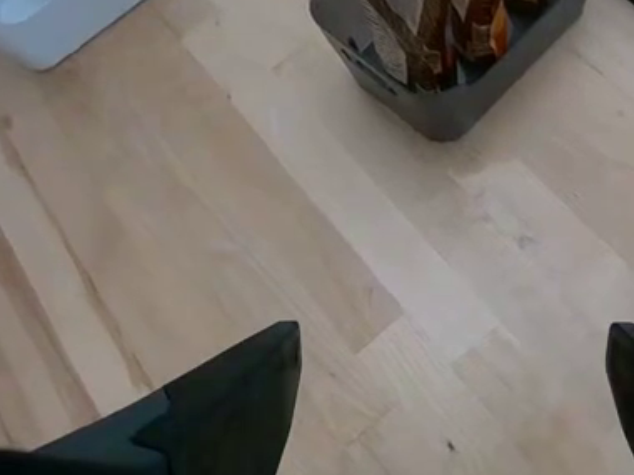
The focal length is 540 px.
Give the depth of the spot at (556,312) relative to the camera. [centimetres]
Looks like 35.3 cm.
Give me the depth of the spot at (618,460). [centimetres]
The depth is 31.3 cm.
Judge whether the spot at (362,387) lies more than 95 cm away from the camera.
no
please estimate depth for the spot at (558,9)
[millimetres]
That's 372 mm.
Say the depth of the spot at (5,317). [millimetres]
Its depth is about 507 mm.
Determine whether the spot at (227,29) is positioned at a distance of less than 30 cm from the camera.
no
